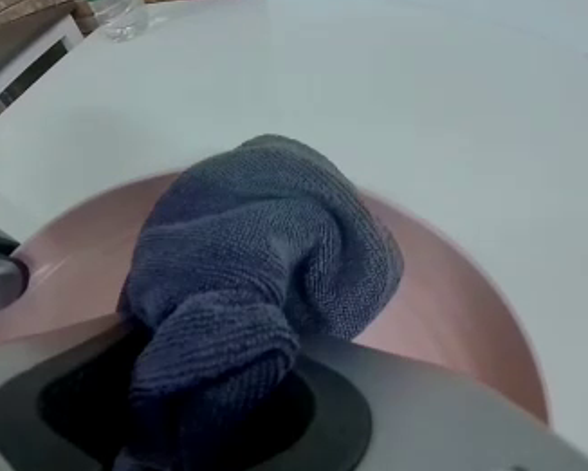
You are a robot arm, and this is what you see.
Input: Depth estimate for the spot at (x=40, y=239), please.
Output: The distance from the camera to the spot at (x=40, y=239) is 3.7 in.
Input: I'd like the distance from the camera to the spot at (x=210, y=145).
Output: The camera's distance to the spot at (x=210, y=145) comes out to 6.8 in.
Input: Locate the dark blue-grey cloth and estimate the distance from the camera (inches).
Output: (x=266, y=249), 3.4 in
